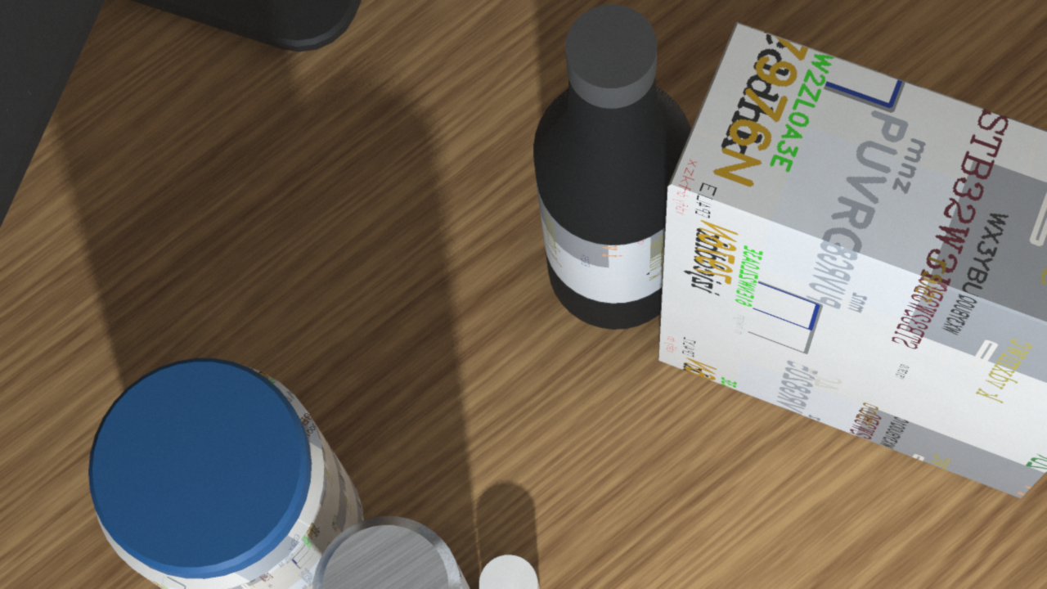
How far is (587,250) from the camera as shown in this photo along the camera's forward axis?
769 millimetres

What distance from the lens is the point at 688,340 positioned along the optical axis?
0.814m

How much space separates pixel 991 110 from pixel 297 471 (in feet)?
1.209

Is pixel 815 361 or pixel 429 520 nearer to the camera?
pixel 815 361

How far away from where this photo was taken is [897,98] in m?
0.658

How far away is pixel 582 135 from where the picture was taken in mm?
699

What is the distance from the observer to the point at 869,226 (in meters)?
0.646

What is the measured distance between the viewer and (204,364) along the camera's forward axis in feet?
2.371

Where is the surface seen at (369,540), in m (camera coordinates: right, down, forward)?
(-0.055, 0.087, 0.709)

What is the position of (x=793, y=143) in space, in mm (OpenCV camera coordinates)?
(89, -49, 655)

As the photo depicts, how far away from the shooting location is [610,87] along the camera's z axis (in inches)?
25.62

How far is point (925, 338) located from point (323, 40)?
33.9 cm

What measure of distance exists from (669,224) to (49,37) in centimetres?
27.5

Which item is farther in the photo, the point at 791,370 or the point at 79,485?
the point at 79,485

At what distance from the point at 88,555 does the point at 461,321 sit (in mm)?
188

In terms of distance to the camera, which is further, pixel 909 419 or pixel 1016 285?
pixel 909 419

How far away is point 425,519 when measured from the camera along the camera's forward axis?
84.7 centimetres
